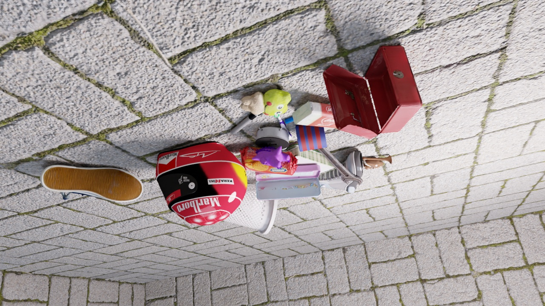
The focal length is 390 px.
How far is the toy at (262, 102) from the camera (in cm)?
93.0
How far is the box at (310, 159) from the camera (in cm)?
128.2
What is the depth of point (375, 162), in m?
1.357
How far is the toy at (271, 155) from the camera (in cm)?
109.2
